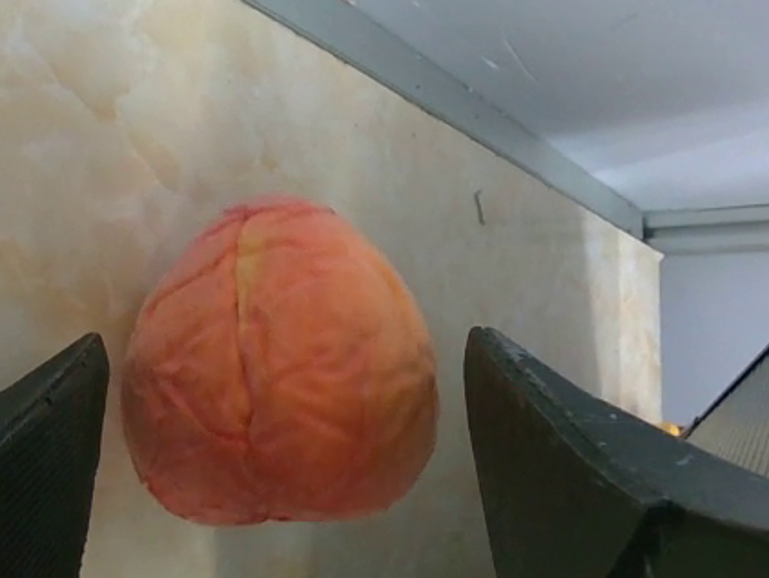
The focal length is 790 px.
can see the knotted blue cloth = N
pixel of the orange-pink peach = (279, 363)
